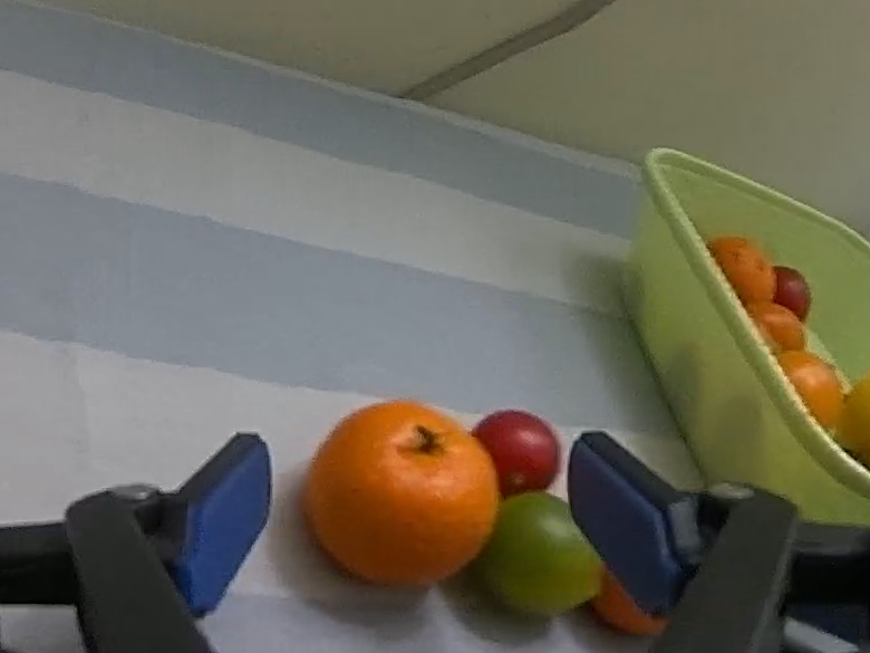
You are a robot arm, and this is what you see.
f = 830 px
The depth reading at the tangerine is 17 centimetres.
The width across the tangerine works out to 4 centimetres.
